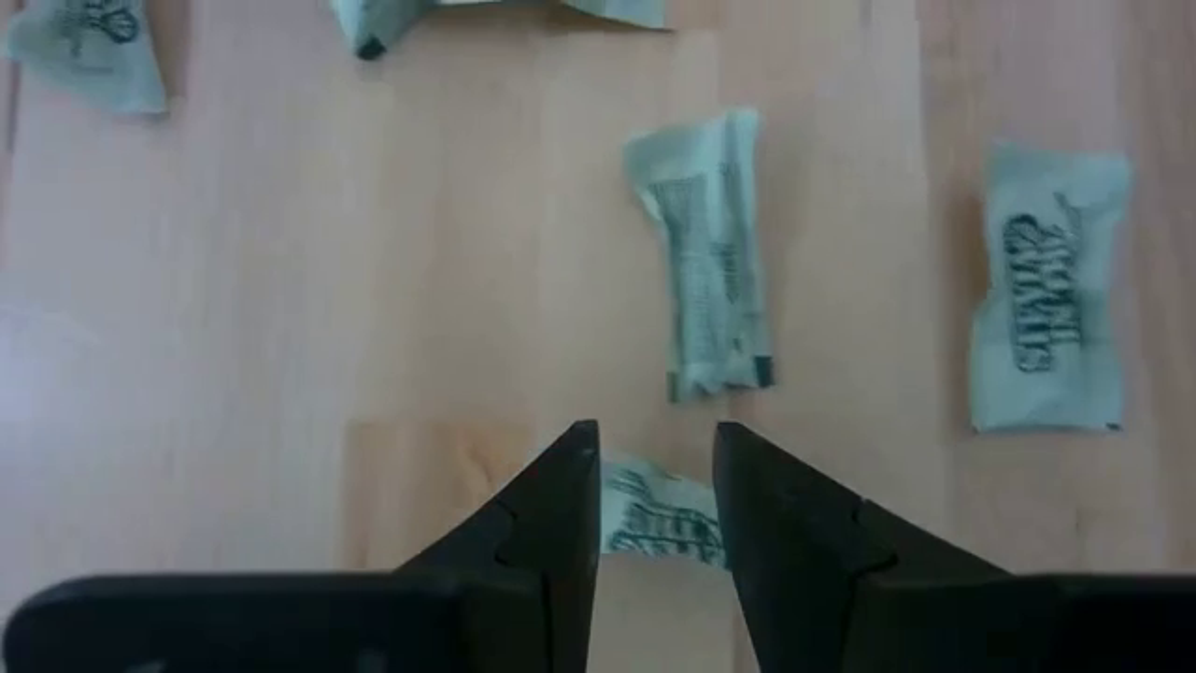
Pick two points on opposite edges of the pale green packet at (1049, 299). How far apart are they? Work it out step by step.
True size ≈ 5.8 cm
Edge pixels: (1044, 427), (1055, 153)
Apparent size = √((1055 - 1044)² + (427 - 153)²) = 274 px
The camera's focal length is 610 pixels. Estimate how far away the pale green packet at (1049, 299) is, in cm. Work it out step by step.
Depth = focal length × true size / apparent size = 610 × 5.8 / 274 = 12.9 cm
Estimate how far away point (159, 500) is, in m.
0.14
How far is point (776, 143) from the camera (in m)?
0.14
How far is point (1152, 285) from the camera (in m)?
0.13
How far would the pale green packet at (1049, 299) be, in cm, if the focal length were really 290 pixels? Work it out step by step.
Depth = focal length × true size / apparent size = 290 × 5.8 / 274 = 6.1 cm
